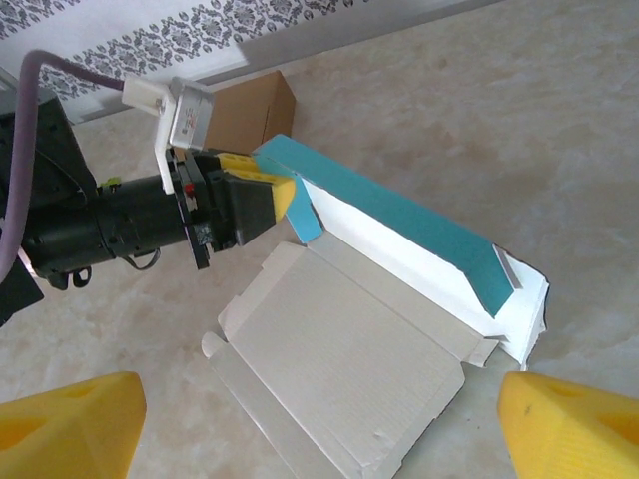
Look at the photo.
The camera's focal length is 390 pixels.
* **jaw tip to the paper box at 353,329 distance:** 27 centimeters
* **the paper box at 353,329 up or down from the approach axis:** down
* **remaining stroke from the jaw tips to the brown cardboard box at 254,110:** 44 centimeters
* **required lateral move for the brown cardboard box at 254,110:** left
